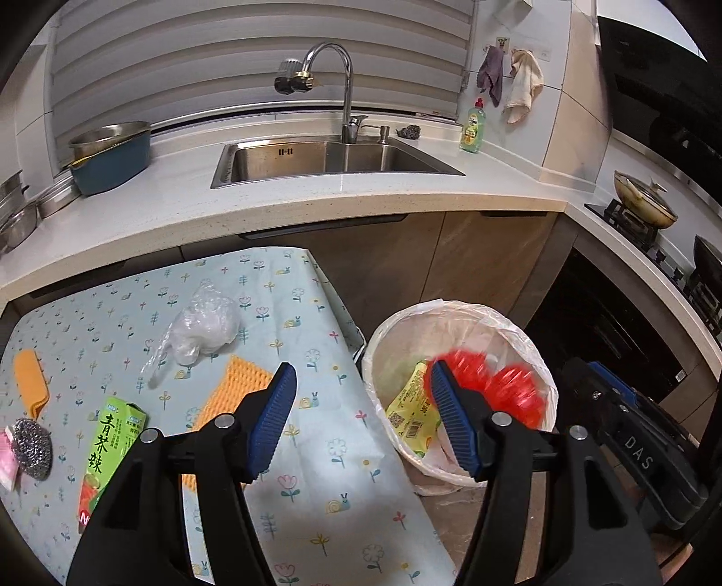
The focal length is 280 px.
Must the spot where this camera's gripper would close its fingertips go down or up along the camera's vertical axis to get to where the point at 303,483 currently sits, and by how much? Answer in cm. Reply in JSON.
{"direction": "down", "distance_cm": 11.5}

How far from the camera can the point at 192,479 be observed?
0.154 m

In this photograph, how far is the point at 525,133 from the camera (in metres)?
0.735

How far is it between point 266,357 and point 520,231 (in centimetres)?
73.2

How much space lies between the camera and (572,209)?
653 mm

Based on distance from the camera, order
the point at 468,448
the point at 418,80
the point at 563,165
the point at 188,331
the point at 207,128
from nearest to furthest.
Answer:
the point at 468,448, the point at 188,331, the point at 207,128, the point at 563,165, the point at 418,80

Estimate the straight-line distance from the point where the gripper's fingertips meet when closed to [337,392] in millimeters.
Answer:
129

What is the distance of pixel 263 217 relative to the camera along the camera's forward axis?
15.34 inches

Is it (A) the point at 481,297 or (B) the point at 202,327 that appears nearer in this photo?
(B) the point at 202,327

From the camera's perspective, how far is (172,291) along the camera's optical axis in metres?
0.320

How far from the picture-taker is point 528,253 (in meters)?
0.784

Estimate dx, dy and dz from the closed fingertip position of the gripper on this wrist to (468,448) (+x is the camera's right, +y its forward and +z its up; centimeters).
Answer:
(3.2, -6.2, -1.1)

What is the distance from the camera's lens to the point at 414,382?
0.400 m

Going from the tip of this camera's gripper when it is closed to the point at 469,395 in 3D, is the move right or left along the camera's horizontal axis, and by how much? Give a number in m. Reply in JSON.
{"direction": "right", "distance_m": 0.038}

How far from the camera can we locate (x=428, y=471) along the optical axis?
0.206 m

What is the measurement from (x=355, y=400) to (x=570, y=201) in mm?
900

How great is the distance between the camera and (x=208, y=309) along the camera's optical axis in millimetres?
238

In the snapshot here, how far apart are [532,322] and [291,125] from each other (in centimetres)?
112.2

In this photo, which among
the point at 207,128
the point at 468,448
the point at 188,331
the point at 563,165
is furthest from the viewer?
the point at 563,165

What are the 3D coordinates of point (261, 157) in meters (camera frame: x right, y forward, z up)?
(-0.310, 0.747, 0.415)

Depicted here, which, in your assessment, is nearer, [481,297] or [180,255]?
[180,255]

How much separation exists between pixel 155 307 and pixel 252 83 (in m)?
0.801

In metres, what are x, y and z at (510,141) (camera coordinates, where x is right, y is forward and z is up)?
(0.551, 0.811, 0.560)

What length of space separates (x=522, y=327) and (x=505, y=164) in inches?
25.19

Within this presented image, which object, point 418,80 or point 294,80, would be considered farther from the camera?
point 418,80

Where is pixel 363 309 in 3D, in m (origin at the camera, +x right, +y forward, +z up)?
(0.002, 0.646, -0.041)
